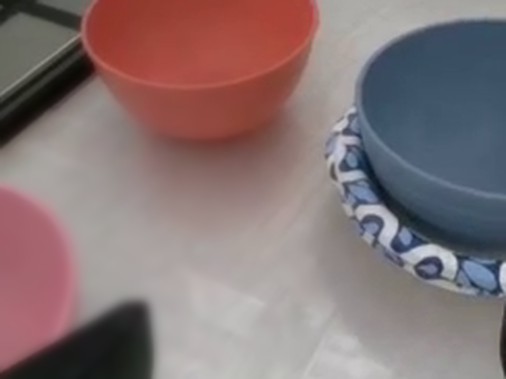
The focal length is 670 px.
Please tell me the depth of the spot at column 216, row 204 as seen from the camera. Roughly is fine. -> about 42 cm
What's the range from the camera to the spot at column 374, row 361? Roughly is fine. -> about 34 cm
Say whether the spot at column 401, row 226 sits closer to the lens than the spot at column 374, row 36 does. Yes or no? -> yes
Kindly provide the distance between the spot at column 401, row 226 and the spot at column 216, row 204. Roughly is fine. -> about 13 cm
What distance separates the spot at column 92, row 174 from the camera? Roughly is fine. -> about 43 cm
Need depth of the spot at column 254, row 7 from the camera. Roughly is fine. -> about 49 cm
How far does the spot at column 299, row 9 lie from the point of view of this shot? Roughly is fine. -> about 46 cm
